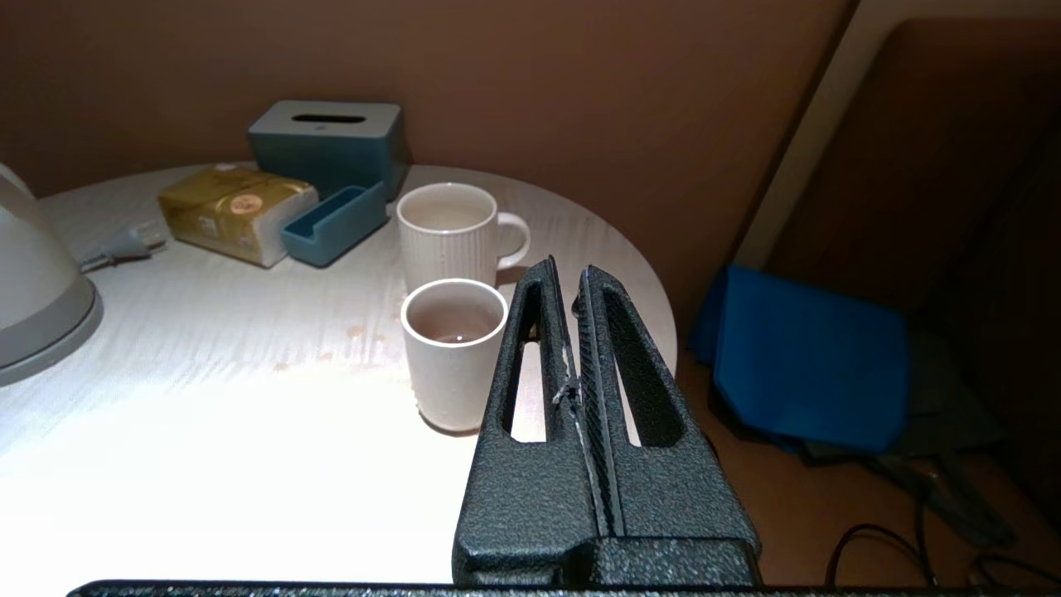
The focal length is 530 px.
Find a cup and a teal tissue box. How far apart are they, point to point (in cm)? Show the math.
Cup: pixel (454, 309), depth ≈ 40.4 cm
Teal tissue box: pixel (329, 143), depth ≈ 63.4 cm
Offset in the image plane ≈ 26.6 cm
Depth offset = 63.4 − 40.4 = 23.0 cm
Total distance = √(offset in the image plane² + depth offset²) = √(26.6² + 23.0²) = 35.2 cm
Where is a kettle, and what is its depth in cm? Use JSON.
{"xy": [50, 297], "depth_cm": 44.3}
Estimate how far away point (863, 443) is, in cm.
75.6
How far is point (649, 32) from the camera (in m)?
0.681
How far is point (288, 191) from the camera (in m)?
0.579
